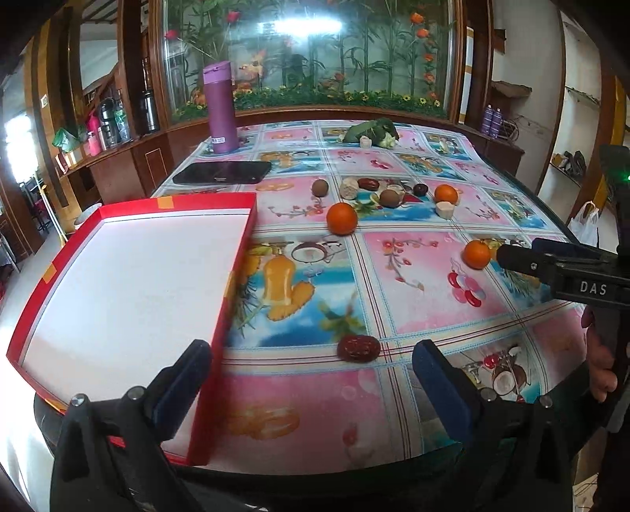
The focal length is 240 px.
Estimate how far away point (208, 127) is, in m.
1.12
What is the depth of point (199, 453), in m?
0.10
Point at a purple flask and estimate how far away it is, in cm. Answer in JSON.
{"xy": [220, 108], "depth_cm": 41.3}
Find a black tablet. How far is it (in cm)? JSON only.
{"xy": [222, 173], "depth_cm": 35.9}
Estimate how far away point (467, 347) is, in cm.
15.4
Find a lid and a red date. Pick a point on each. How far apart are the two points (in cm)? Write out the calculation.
Lid: pixel (217, 73), depth ~ 34.8 cm
Red date: pixel (358, 347), depth ~ 14.8 cm
Difference across the image ~ 51.3 cm
Depth difference = 34.8 - 14.8 = 20.0 cm
Straight-line distance = sqrt(difference across the image**2 + depth difference**2) = sqrt(51.3**2 + 20.0**2) = 55.1 cm
